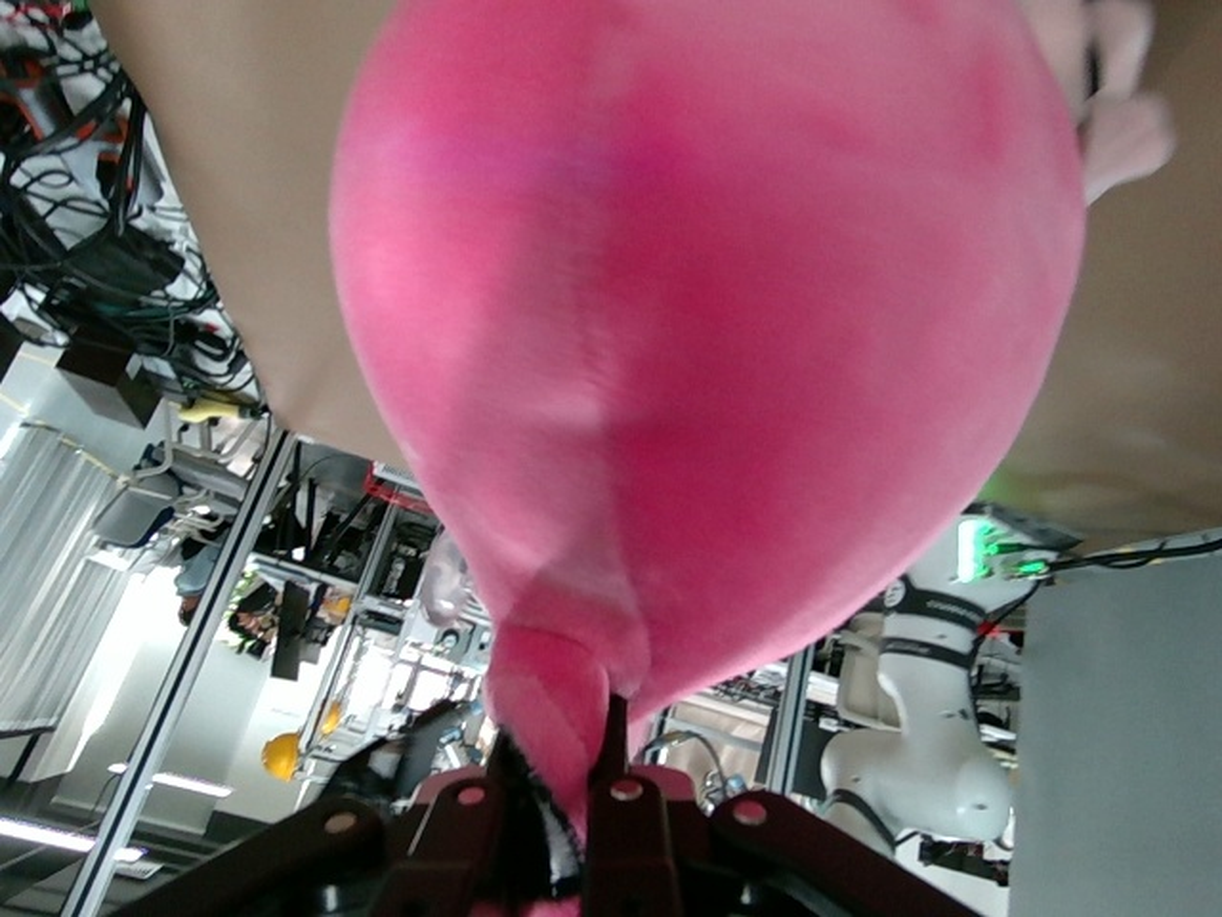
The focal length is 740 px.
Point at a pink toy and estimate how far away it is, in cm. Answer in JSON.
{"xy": [707, 277], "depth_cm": 13.5}
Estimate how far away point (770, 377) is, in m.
0.140
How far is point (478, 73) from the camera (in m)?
0.131
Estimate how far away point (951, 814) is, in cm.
78.4
